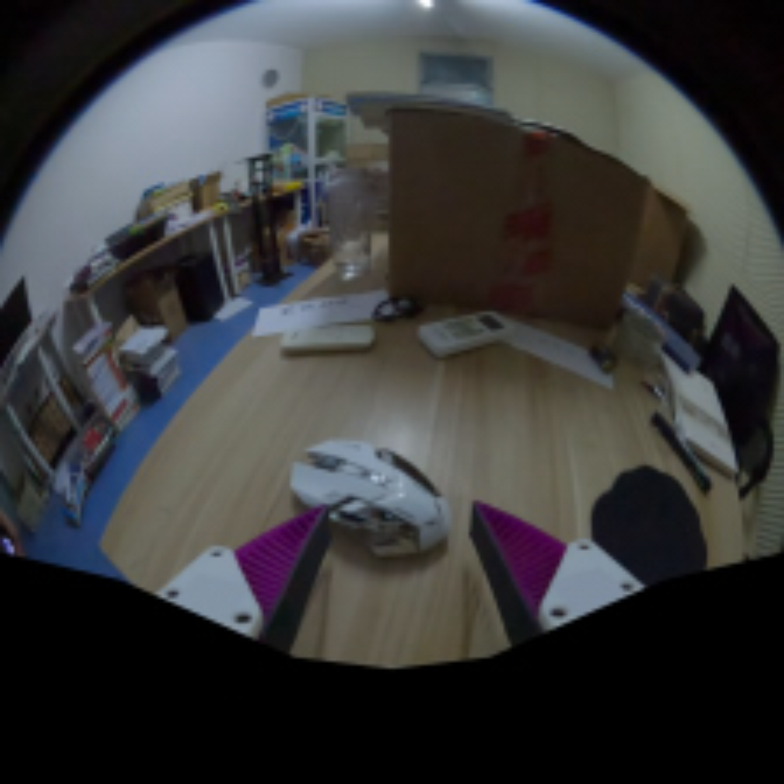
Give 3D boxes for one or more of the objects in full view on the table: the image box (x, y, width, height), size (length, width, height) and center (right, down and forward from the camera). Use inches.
- white computer mouse: [290, 441, 162, 115]; [4.8, 2.5, 1.6]; [-0.7, 3.0, 8.4] in

